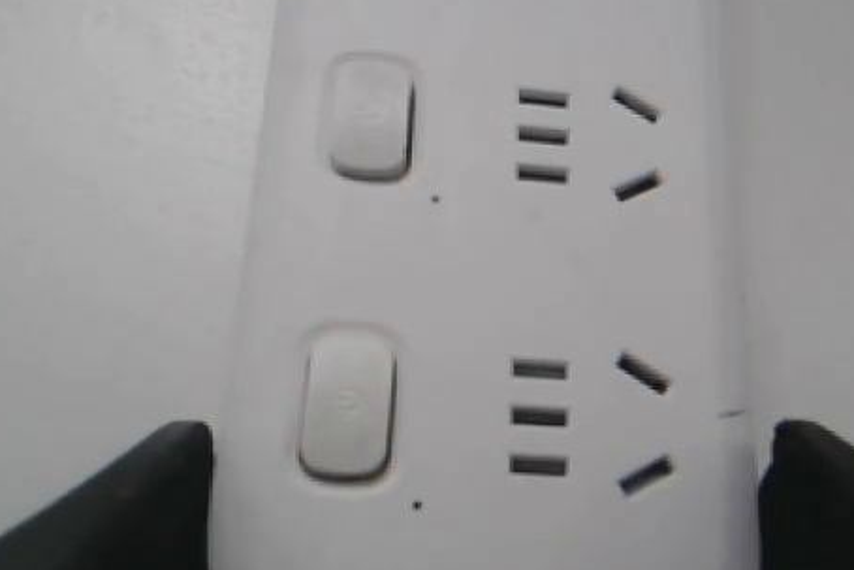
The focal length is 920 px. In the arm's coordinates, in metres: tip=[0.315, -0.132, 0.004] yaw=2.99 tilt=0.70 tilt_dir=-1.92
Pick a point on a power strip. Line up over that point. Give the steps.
Power strip: pixel (486, 486)
Going straight down, the gripper lands at: (498, 526)
Error right in the image ≈ -0.003 m
Error up in the image ≈ 0.004 m
Image right, in the arm's axes = (cos(yaw), sin(yaw)) = (cos(2.99), sin(2.99)) = (-0.989, 0.151)
Image up, in the arm's axes = (-sin(yaw), cos(yaw)) = (-0.151, -0.989)
Move = error right * image right + error up * image up = -0.003 * (-0.989, 0.151) + 0.004 * (-0.151, -0.989) = (0.002, -0.004) m
Goal = tip + move = (0.315, -0.132) + (0.002, -0.004) = (0.317, -0.136) m
Length of the move = sqrt(0.002^2 + (-0.004)^2) = 0.004 m
Lined up before moving (within 0.02 m)? 0.004 < 0.02, so yes
